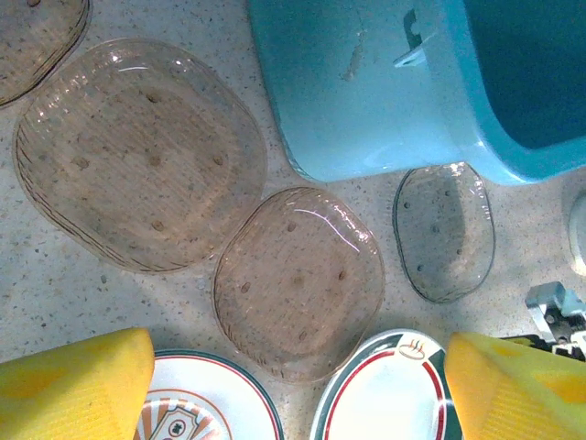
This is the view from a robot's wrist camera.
The camera depth at the clearer greyish plate at (444, 229) is 38 centimeters.
In camera coordinates, the point at (404, 407) has a depth of 34 centimeters.
Relative to the camera, the point at (379, 13) sits at a depth of 16 centimeters.
In this image, the depth of the point at (201, 238) is roughly 26 centimeters.
From the viewpoint of this photo, the point at (235, 118) is 27 centimeters away.
